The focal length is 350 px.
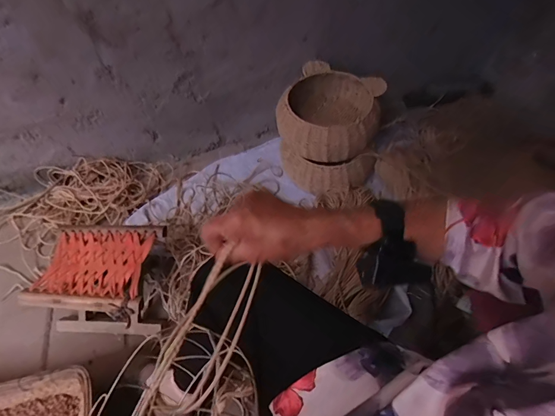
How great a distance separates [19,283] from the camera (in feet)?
3.385

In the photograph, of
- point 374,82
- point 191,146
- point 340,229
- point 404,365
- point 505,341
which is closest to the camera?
point 505,341

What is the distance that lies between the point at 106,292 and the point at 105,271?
6.2 centimetres

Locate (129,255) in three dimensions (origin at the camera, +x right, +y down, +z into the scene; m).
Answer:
(-0.364, 0.117, 0.865)

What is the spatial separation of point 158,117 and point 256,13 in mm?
469

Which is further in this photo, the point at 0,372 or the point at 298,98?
the point at 298,98

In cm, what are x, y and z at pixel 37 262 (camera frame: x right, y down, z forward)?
(-73.0, 16.7, 106.9)

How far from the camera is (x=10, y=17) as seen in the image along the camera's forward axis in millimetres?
828

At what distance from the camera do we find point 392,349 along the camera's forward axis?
1.432 ft

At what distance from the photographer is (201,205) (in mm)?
1197

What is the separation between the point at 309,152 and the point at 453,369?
2.868 ft

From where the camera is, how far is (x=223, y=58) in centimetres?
107.5

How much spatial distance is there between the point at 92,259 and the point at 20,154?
0.542m

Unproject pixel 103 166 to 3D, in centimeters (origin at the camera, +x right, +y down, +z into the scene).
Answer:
(-60.5, -14.5, 121.7)

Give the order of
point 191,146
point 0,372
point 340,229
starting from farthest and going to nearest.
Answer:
point 191,146 > point 0,372 > point 340,229

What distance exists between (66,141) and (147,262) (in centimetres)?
49.5

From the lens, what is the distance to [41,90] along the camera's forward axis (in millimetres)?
967

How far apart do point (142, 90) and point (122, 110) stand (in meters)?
0.096

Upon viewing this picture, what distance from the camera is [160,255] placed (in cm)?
104.2

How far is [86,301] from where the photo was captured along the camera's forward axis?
788 millimetres

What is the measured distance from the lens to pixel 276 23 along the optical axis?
3.303ft

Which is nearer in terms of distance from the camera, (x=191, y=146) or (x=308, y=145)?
(x=308, y=145)

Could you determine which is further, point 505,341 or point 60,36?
point 60,36
